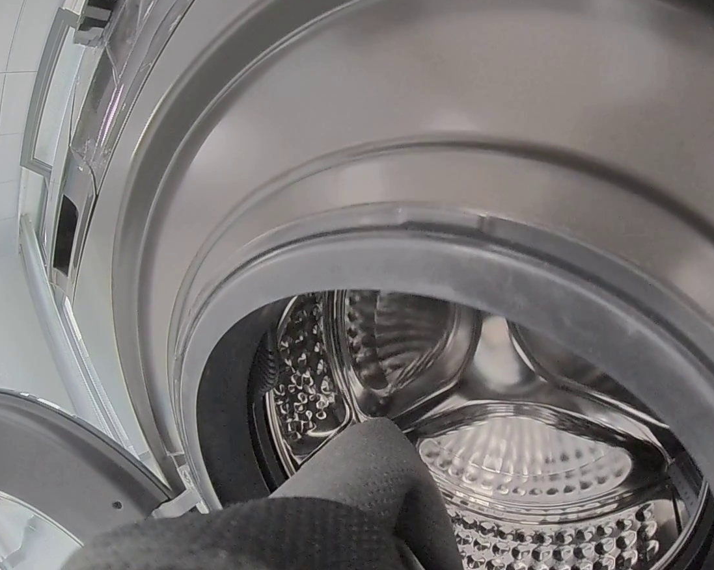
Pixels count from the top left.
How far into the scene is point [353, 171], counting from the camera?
About 100 mm.
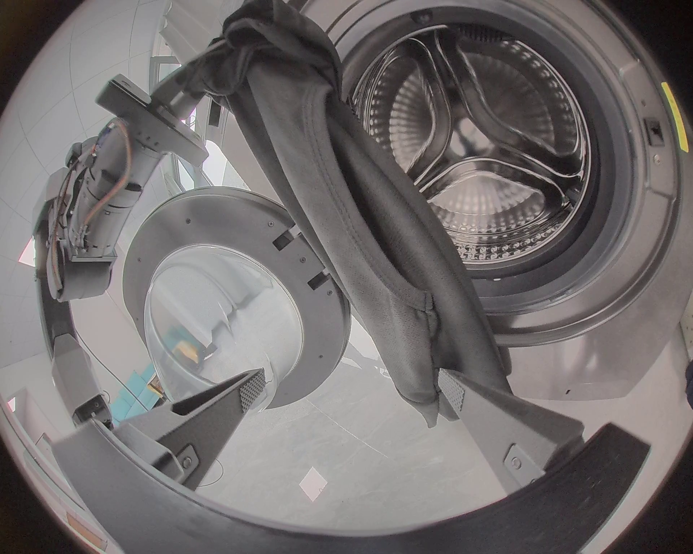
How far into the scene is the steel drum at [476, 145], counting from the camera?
About 279 mm.
